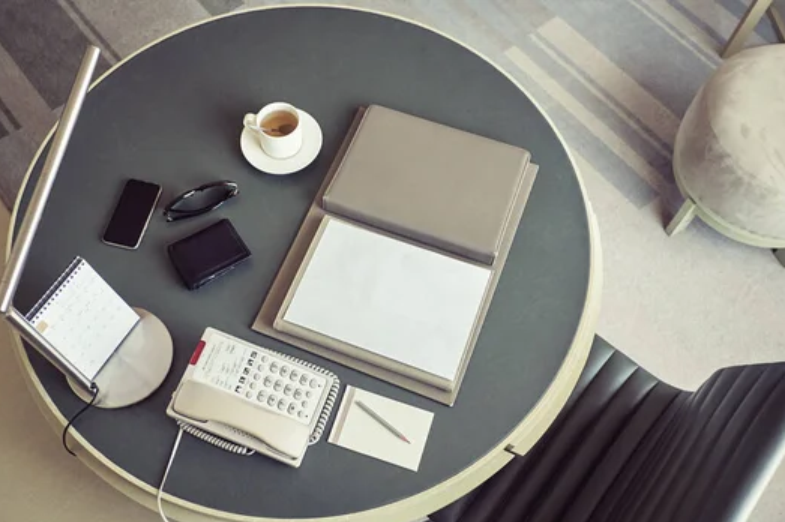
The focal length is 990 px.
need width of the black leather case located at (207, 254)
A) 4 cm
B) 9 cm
B
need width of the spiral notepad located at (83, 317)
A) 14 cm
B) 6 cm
A
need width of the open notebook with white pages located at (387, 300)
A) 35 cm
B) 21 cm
B
